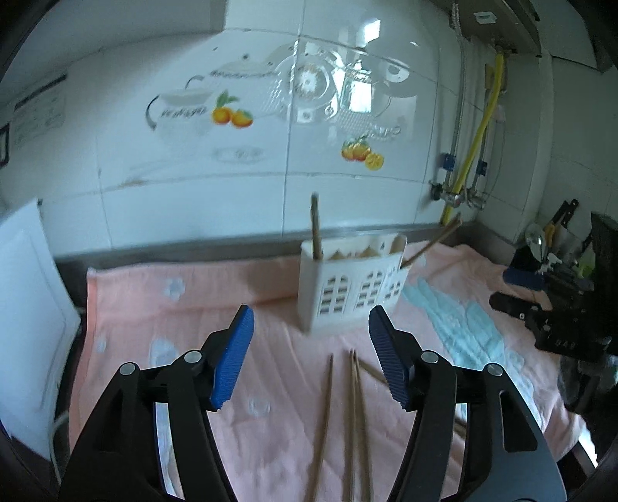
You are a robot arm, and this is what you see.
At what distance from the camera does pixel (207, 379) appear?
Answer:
66 mm.
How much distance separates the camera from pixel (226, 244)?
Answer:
385 mm.
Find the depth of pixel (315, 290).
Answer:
325 mm.
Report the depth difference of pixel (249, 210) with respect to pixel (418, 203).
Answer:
-135 mm.
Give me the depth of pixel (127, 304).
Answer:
317 mm.
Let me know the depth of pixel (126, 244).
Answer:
329 mm.
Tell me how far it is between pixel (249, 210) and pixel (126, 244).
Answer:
238 mm.
